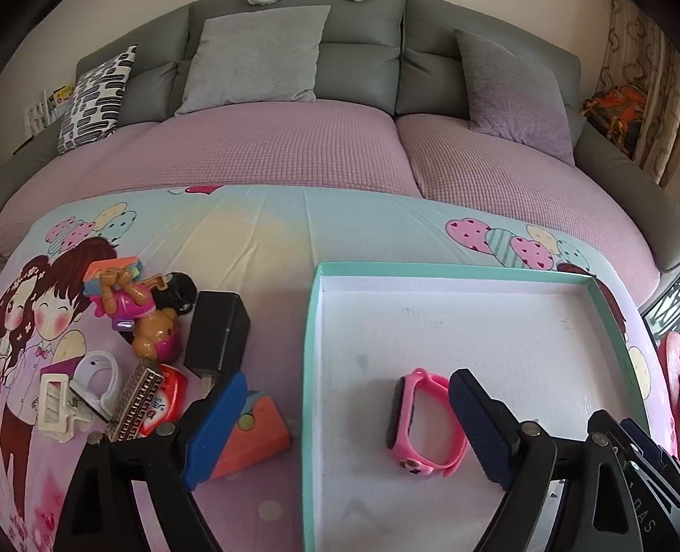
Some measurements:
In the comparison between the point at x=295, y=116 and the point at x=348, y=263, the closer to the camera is the point at x=348, y=263.
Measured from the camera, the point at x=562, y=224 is 14.3 inches away.
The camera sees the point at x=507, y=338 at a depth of 7.5 inches.
